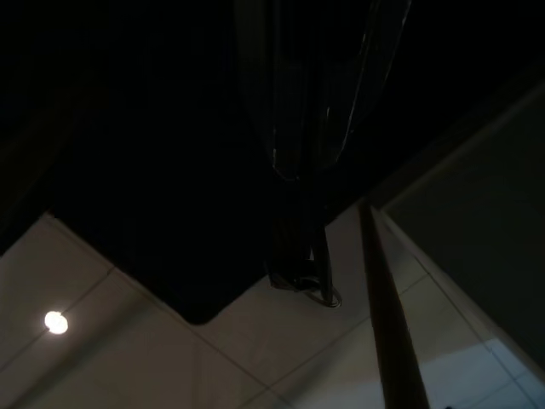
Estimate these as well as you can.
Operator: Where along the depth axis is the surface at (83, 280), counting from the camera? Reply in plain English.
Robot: The distance from the camera to the surface at (83, 280) is 81 cm.
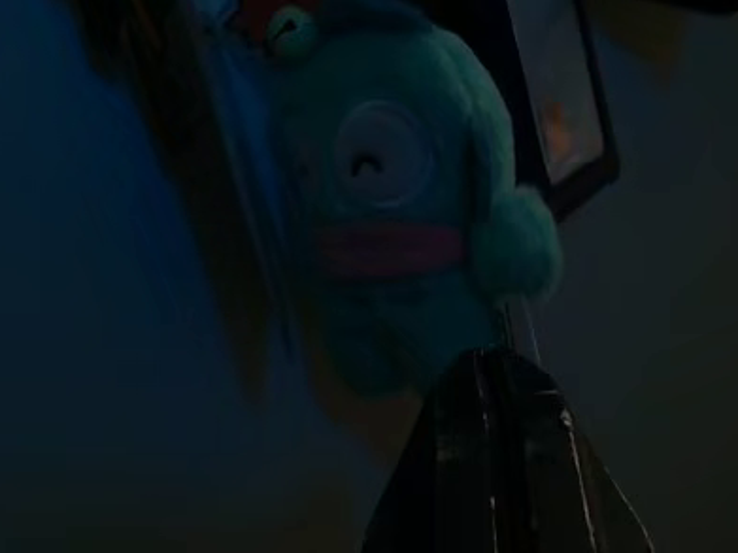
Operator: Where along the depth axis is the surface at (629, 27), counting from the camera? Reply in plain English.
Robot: The distance from the camera to the surface at (629, 27) is 25 cm.
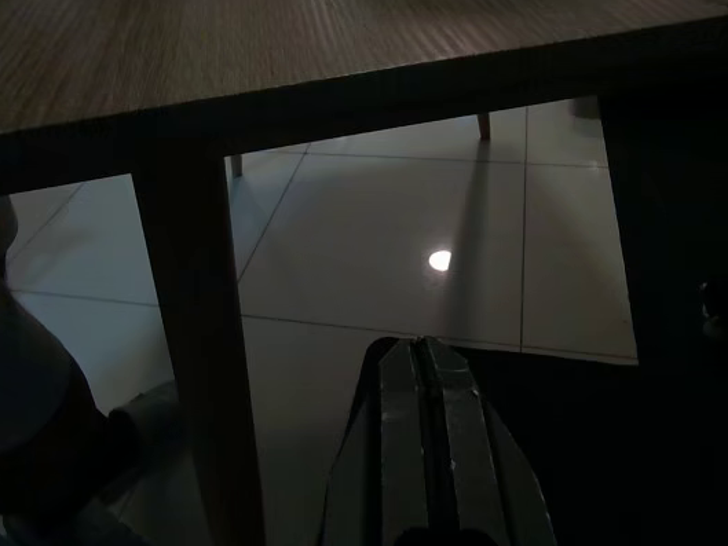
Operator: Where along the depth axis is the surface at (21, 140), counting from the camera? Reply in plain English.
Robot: The distance from the camera to the surface at (21, 140) is 15 cm.
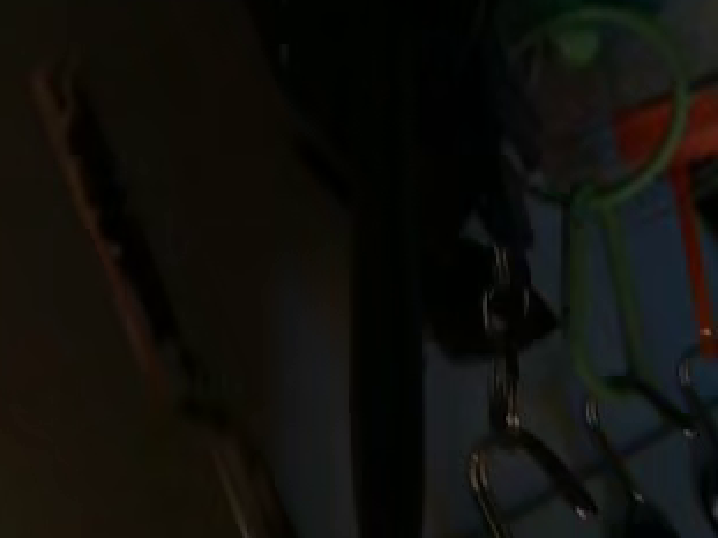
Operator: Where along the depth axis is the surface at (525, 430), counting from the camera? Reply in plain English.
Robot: The distance from the camera to the surface at (525, 430) is 17 cm.
